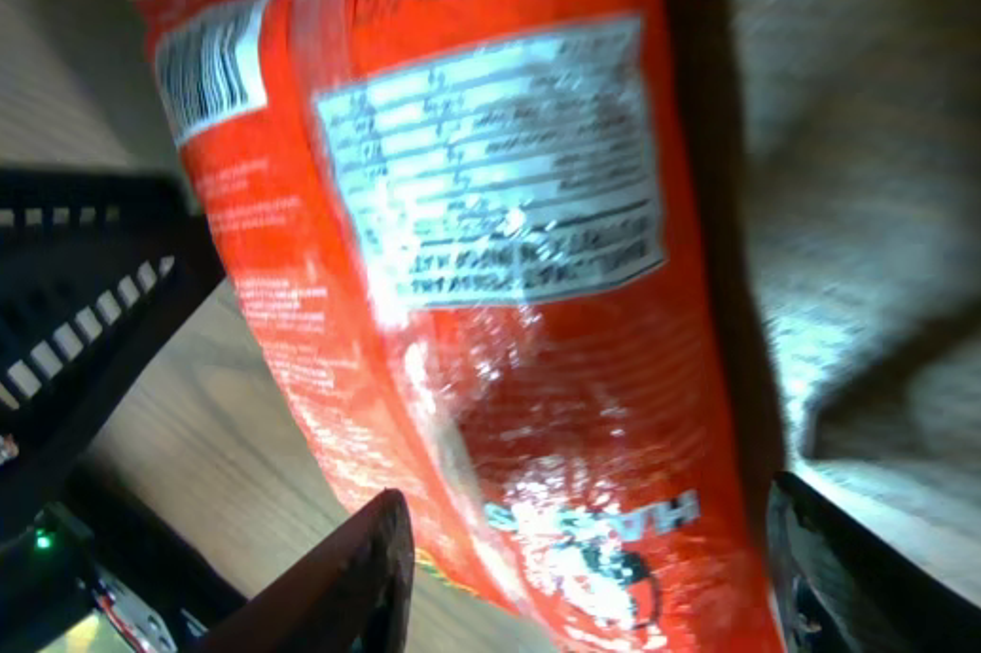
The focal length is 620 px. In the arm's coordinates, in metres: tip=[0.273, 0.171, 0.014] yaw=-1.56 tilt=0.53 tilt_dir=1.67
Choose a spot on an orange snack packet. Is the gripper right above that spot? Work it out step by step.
Orange snack packet: at (425, 125)
Going straight down, the gripper lands at: (572, 535)
Offset right in the image ≈ -0.018 m
Offset up in the image ≈ 0.061 m
Image right, in the arm's axes = (cos(yaw), sin(yaw)) = (cos(-1.56), sin(-1.56)) = (0.011, -1.000)
Image up, in the arm's axes = (-sin(yaw), cos(yaw)) = (1.000, 0.011)
Move = offset right * image right + offset up * image up = -0.018 * (0.011, -1.000) + 0.061 * (1.000, 0.011) = (0.061, 0.019) m
Target = tip + move = (0.273, 0.171) + (0.061, 0.019) = (0.334, 0.190) m
Distance to move = sqrt(0.061^2 + 0.019^2) = 0.064 m
Lined up (within 0.02 m)? 0.064 >= 0.02, so no
